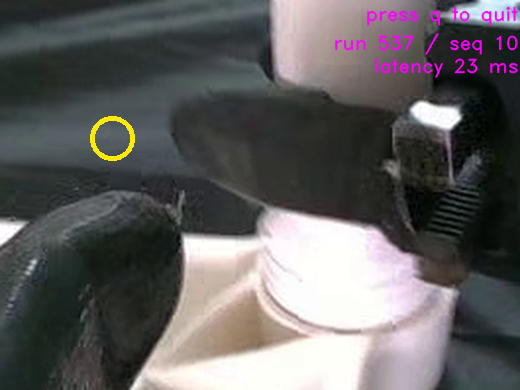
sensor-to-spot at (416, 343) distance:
22.2 centimetres
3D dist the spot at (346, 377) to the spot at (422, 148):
8.6 centimetres
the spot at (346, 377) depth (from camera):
20.7 centimetres
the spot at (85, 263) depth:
7.7 centimetres
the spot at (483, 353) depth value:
27.5 centimetres
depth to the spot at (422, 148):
14.3 centimetres
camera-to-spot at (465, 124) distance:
14.1 centimetres
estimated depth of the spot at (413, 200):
15.1 centimetres
